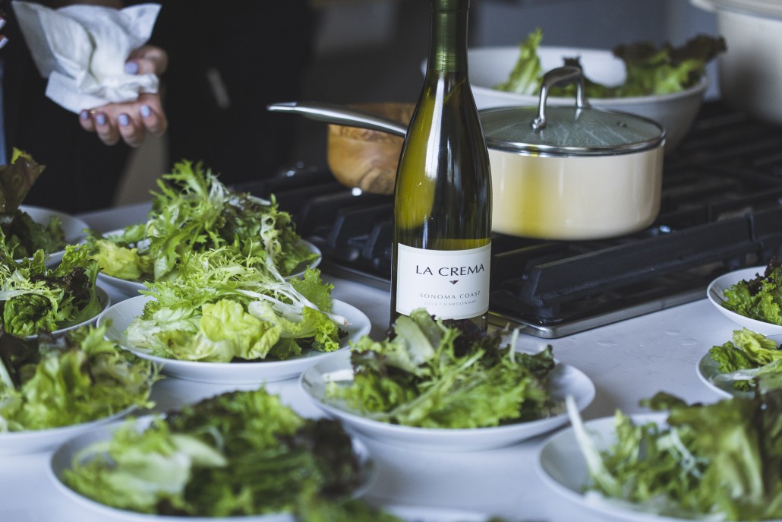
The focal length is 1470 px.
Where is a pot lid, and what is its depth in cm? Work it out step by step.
Location: (568, 126)
Opposite edges: (481, 121), (665, 134)
Size in pixels = sqrt((665 - 481)**2 + (134 - 121)**2) = 184 px
Physical size ~ 18.2 cm
Distance = focal length * physical size / size in pixels = 1470 * 18.2 / 184 = 145.4 cm
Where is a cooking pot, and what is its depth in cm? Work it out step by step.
Location: (553, 163)
Opposite edges: (268, 107), (659, 185)
Size in pixels = sqrt((659 - 268)**2 + (185 - 107)**2) = 399 px
Physical size ~ 39.1 cm
Distance = focal length * physical size / size in pixels = 1470 * 39.1 / 399 = 144.1 cm
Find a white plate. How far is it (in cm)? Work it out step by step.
Location: (442, 437)
Opposite edges: (301, 387), (582, 409)
Size in pixels = sqrt((582 - 301)**2 + (409 - 387)**2) = 282 px
Physical size ~ 21.7 cm
Distance = focal length * physical size / size in pixels = 1470 * 21.7 / 282 = 113.1 cm
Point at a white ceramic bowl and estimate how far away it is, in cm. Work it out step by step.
Location: (597, 71)
Opposite edges: (471, 64), (698, 109)
Size in pixels = sqrt((698 - 471)**2 + (109 - 64)**2) = 231 px
Physical size ~ 29.4 cm
Distance = focal length * physical size / size in pixels = 1470 * 29.4 / 231 = 187.1 cm
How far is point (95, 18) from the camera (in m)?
1.737
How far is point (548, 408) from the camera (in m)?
1.169
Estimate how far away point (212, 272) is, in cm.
131.3
